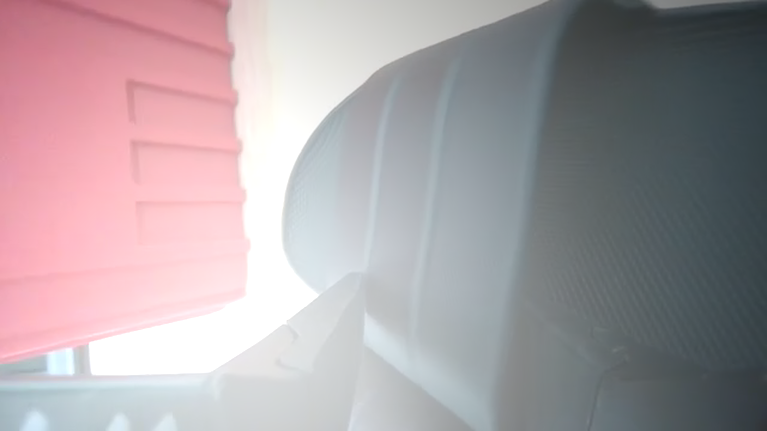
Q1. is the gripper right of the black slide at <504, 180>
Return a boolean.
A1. false

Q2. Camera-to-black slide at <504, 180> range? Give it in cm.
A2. about 8.3 cm

